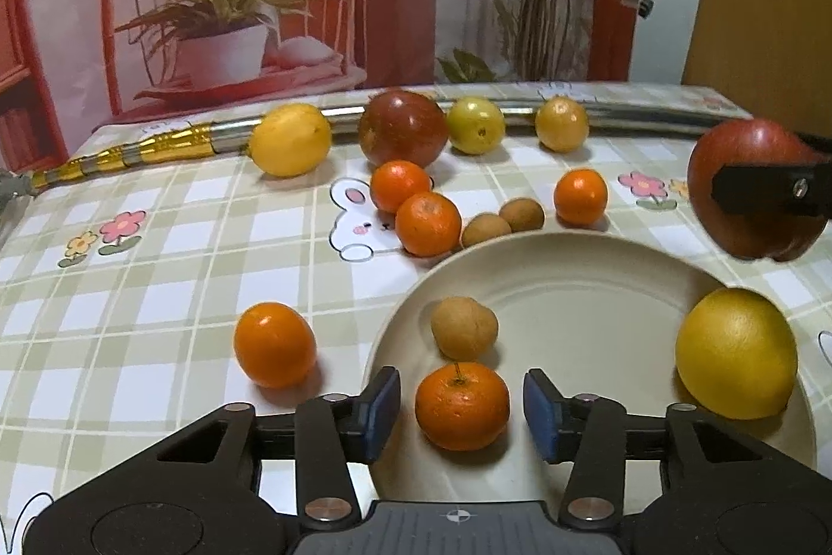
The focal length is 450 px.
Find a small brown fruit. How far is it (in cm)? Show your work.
Position in the image: (464, 328)
Endpoints: (431, 329), (498, 329)
Span in pixels = 498 - 431 = 67 px
Real span ≈ 2.8 cm
Depth = focal length × real span / span in pixels = 450 × 2.8 / 67 = 18.8 cm
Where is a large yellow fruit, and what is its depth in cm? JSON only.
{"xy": [735, 353], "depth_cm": 14.8}
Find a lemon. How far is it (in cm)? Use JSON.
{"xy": [290, 140], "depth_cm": 28.5}
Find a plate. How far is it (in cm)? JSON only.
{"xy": [587, 279], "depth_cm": 23.1}
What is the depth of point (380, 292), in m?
0.232
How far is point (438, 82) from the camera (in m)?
0.694
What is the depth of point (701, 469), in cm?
6.6
